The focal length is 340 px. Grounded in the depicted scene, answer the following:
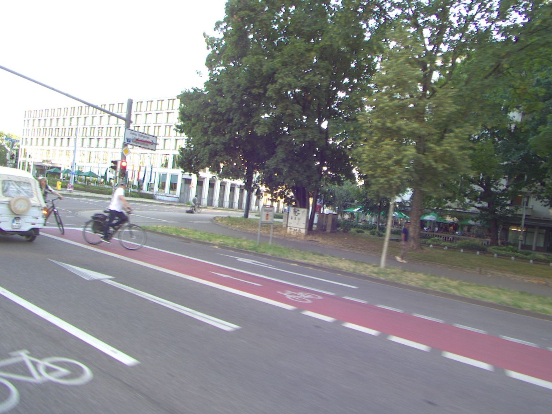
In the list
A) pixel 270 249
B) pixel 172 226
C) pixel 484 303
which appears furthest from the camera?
pixel 172 226

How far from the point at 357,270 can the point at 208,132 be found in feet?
37.0

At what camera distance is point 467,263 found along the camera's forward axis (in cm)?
1523

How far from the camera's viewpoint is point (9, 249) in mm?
7488

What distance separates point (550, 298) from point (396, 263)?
202 inches

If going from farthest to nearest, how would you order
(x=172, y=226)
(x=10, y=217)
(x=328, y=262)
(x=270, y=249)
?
(x=172, y=226) > (x=270, y=249) > (x=328, y=262) > (x=10, y=217)

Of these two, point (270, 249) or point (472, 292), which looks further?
point (270, 249)

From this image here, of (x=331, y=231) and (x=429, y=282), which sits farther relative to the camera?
(x=331, y=231)

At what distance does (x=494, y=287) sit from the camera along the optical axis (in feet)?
35.4

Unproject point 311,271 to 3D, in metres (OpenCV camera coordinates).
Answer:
(1.09, 1.92, 10.51)

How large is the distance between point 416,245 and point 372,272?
796cm

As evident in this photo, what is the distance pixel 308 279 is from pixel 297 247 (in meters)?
6.79

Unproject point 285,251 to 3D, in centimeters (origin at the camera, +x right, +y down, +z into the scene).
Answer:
(36, 168, 1326)

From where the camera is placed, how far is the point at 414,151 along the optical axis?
9.24 meters

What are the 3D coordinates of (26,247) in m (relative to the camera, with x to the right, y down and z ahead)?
(-5.95, 0.93, 8.01)

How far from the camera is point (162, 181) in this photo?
77371 millimetres

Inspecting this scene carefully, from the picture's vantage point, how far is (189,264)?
876cm

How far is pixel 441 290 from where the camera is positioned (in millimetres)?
9381

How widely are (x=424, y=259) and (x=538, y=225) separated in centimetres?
3665

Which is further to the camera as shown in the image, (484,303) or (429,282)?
(429,282)

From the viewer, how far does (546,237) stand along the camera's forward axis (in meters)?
43.4

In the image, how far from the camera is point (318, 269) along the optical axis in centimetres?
1097

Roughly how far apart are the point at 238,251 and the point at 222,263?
3243 mm
